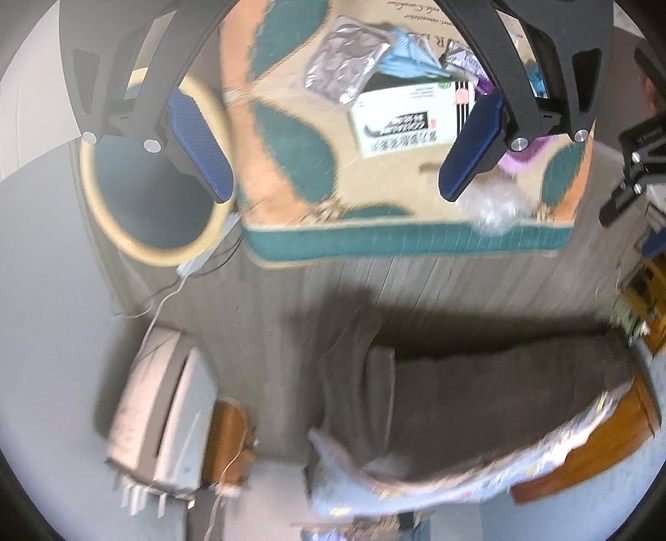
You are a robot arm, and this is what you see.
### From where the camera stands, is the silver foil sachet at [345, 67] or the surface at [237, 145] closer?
The silver foil sachet at [345, 67].

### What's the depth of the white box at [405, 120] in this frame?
About 20.9 cm.

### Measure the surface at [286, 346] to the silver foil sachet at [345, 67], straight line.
About 82.3 cm.

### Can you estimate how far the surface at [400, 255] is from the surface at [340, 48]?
About 25.3 cm.

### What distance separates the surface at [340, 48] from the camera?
About 16.8 cm.

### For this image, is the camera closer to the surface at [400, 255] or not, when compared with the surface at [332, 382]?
Yes.

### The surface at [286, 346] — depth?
About 84.2 cm.

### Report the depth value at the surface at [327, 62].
About 17.8 cm.

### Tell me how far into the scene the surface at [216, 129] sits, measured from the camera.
About 19.6 cm.

